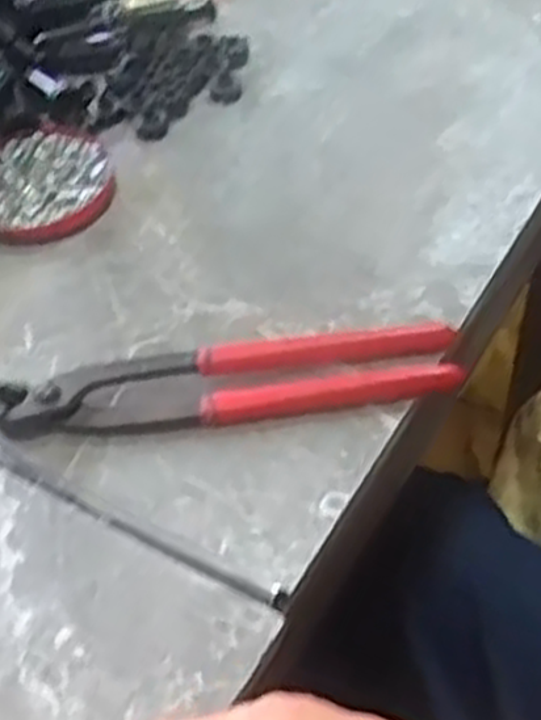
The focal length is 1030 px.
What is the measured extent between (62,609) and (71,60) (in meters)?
0.35

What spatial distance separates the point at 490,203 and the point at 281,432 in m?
0.17

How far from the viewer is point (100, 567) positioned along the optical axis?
0.40 m

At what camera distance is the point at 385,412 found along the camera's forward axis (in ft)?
1.44

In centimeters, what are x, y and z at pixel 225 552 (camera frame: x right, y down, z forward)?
(-1.8, 7.6, 40.2)

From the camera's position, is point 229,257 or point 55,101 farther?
point 55,101

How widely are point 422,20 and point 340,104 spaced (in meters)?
0.09

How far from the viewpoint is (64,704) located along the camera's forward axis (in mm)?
366

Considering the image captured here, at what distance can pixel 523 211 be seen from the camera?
1.685 feet

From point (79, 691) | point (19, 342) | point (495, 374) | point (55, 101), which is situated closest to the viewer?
point (79, 691)

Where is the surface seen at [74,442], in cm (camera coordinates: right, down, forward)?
(-8.4, 3.6, 44.0)

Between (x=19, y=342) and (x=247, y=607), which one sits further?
(x=19, y=342)

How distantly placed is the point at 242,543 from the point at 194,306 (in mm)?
134

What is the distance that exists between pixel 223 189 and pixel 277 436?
6.44 inches

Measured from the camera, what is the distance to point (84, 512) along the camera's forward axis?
0.42 meters

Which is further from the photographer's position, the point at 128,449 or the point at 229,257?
the point at 229,257

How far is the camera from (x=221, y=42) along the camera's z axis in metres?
0.61

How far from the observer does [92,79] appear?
59.4 cm

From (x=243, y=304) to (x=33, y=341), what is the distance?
101mm

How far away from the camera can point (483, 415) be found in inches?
39.69

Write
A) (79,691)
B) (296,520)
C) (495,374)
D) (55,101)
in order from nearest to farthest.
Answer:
(79,691) < (296,520) < (55,101) < (495,374)

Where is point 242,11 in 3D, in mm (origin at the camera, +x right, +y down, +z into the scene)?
(-18, -219, 651)

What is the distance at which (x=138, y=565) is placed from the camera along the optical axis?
402 millimetres
